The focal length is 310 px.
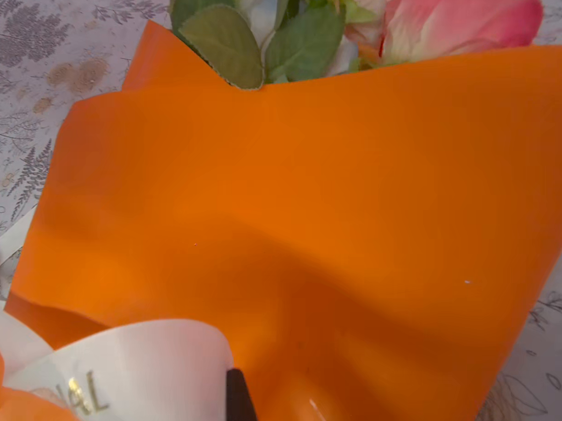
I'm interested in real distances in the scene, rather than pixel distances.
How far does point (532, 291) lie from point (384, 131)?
3.24 inches

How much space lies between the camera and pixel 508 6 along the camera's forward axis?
16.1 centimetres

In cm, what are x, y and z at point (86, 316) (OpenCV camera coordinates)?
(-10.6, 5.5, 15.3)

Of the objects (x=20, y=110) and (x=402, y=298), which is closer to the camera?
(x=402, y=298)

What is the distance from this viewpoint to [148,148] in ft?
0.559

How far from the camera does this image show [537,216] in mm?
140

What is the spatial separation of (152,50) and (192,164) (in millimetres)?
85

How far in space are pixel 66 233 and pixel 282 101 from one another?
14.7 cm

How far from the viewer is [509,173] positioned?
143 millimetres

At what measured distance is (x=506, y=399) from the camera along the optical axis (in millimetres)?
150

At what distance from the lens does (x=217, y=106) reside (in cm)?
17.3

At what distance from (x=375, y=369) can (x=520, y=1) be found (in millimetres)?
164

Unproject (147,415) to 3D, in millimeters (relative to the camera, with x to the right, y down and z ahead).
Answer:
(-33, 47, 71)

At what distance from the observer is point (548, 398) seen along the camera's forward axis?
149mm

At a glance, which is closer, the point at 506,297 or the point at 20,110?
the point at 506,297

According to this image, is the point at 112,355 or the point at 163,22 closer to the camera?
the point at 112,355

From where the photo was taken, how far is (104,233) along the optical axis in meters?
0.165

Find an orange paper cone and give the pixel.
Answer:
(340,194)
